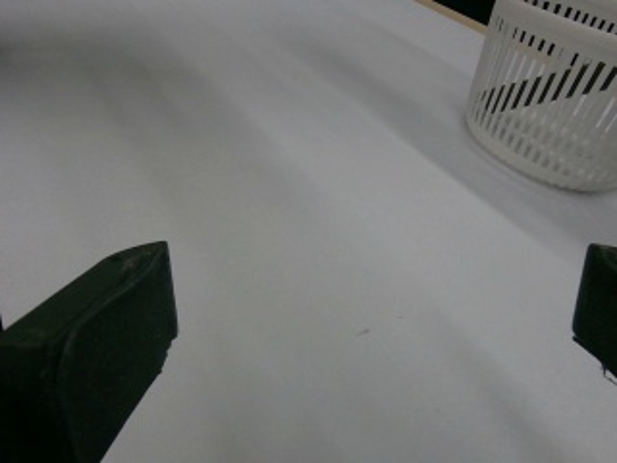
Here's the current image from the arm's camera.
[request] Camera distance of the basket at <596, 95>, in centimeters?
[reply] Approx. 22.0cm.
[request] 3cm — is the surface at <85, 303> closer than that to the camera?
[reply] Nope.
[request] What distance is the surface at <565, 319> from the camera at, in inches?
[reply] Approx. 7.4in.
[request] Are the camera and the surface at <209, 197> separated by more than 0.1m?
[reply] Yep.
